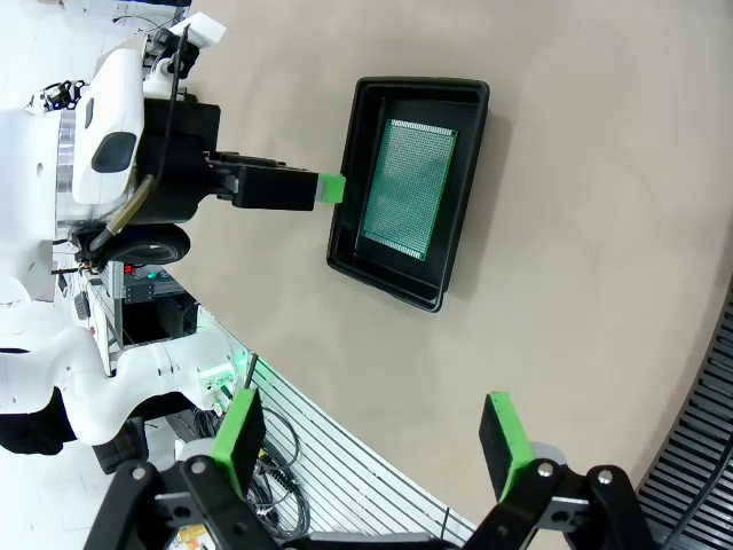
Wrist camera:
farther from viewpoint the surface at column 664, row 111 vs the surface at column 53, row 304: surface at column 53, row 304
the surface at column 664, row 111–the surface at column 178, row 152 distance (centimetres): 33.7
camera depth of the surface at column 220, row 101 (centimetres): 58.7
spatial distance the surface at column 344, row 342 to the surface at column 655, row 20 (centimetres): 43.5
